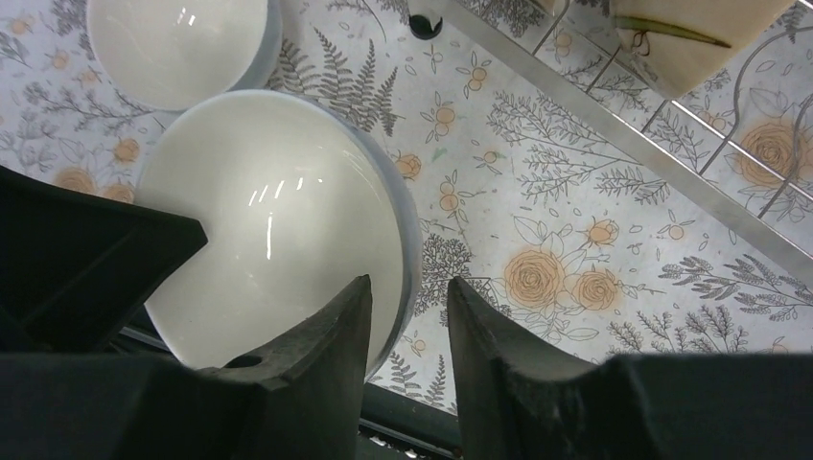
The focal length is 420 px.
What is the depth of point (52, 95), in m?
0.326
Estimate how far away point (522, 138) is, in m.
0.283
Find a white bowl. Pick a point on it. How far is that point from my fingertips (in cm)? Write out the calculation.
Where the fingertips would meet: pixel (408, 286), depth ≈ 14.9 cm
White bowl: pixel (181, 50), depth ≈ 27.5 cm
Forward = object depth - fingertip depth = 27.5 - 14.9 = 12.6 cm
Right of the fingertips ≈ -15.2 cm
Down from the fingertips ≈ -14.2 cm
Straight-line distance = √(forward² + right² + down²) = √(12.6² + (-15.2)² + (-14.2)²) = 24.3 cm
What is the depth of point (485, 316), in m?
0.101
